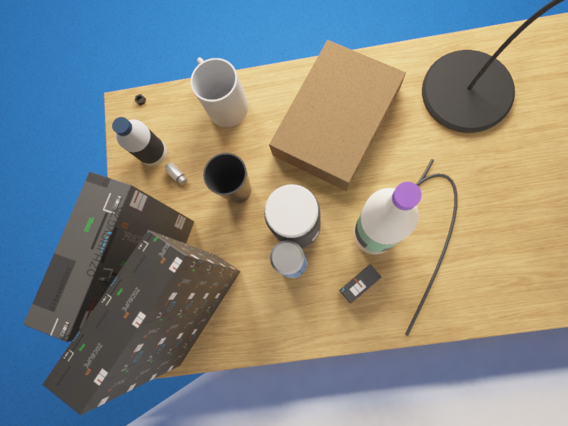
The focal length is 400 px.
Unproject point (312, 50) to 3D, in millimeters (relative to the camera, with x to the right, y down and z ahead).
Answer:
(109, -618, 1530)

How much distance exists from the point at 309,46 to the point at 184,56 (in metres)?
0.49

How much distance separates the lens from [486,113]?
0.75m

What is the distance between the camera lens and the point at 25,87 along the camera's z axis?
5.295ft

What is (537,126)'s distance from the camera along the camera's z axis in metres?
0.76

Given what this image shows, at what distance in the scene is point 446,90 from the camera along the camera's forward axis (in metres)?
0.77

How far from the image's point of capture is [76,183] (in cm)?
151.0

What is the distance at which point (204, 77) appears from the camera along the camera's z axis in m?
0.76

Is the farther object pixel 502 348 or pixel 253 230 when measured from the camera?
pixel 502 348

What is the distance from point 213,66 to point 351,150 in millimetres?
297

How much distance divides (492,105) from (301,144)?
36.8cm

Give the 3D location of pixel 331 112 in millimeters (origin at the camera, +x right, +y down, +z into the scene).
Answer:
(86, -183, 735)

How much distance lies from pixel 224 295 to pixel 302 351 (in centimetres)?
17.2

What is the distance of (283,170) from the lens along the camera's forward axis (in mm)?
786

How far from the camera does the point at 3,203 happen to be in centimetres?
152.2

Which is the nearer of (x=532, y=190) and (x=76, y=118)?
(x=532, y=190)

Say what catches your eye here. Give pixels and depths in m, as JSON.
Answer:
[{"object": "box", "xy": [360, 283], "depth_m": 0.683}, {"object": "bottle", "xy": [139, 140], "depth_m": 0.715}, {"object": "jar", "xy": [293, 215], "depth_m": 0.620}]

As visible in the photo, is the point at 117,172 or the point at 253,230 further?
the point at 117,172
